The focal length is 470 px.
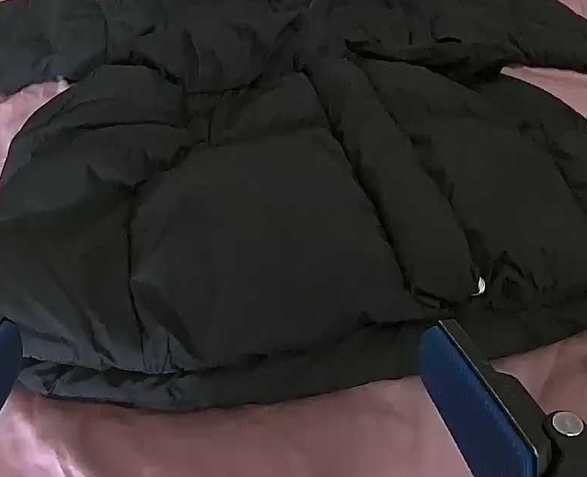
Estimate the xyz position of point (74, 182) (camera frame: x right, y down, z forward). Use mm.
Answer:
(-145, -36, 290)

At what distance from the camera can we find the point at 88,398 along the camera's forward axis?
9.51 inches

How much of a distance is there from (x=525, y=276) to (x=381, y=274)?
0.299 ft

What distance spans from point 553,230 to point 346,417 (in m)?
0.17

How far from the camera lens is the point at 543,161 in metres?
0.34

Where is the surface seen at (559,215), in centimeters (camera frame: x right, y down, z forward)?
(18.3, -1.0, 28.6)

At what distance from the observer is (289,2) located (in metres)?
0.54

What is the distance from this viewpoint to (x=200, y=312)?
245mm

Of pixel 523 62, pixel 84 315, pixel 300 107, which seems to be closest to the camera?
pixel 84 315

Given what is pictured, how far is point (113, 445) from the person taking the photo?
228 millimetres

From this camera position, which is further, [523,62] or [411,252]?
[523,62]

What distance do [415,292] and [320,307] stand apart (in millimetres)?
50

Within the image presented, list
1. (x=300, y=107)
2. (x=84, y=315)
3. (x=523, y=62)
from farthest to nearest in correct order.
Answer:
(x=523, y=62)
(x=300, y=107)
(x=84, y=315)

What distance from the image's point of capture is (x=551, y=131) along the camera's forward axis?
0.39 metres

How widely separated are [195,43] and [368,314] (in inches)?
12.99

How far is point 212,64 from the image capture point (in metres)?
0.43

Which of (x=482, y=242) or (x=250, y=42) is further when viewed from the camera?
(x=250, y=42)

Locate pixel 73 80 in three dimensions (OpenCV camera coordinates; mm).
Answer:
(-227, -163, 434)

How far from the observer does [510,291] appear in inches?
9.82

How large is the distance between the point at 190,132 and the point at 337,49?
7.14 inches

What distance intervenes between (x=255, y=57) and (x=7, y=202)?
28.3 cm

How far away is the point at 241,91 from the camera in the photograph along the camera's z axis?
438 mm
